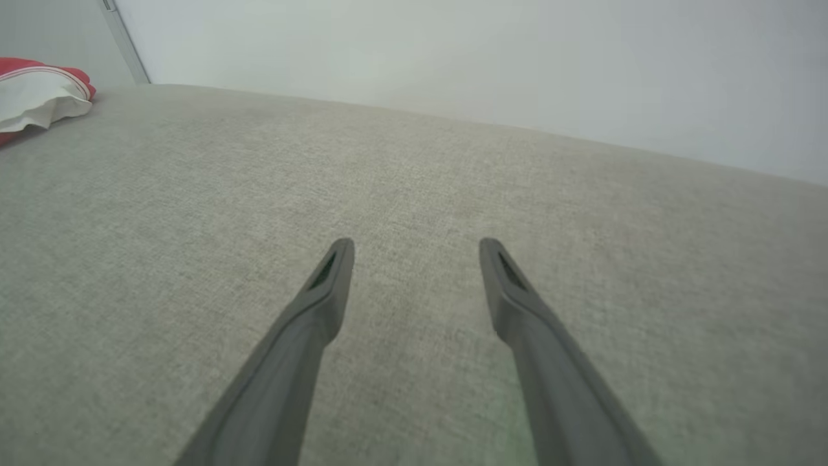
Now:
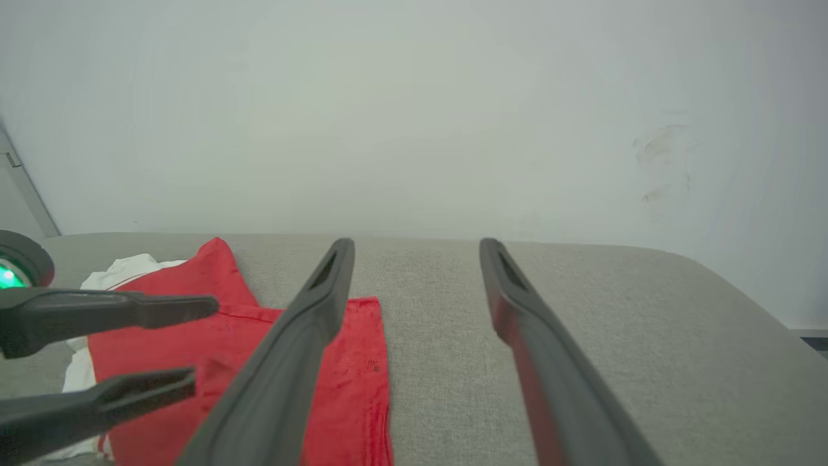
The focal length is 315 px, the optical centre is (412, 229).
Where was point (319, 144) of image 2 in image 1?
out of view
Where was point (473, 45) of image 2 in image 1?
out of view
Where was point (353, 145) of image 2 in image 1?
out of view
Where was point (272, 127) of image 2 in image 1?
out of view
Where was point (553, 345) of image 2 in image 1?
on the gripper
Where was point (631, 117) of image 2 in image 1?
out of view
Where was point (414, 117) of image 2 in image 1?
out of view
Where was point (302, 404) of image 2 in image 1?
on the gripper
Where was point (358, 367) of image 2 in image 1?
hidden
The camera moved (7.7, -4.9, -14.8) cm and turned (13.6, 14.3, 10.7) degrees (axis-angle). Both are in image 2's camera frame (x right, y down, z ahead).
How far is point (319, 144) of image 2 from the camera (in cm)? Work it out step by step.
Match in image 1: out of view, so can't triangulate
Depth by eye ~ 59.1 cm
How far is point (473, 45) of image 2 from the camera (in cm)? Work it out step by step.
Match in image 1: out of view, so can't triangulate
Depth by eye ~ 50.0 cm
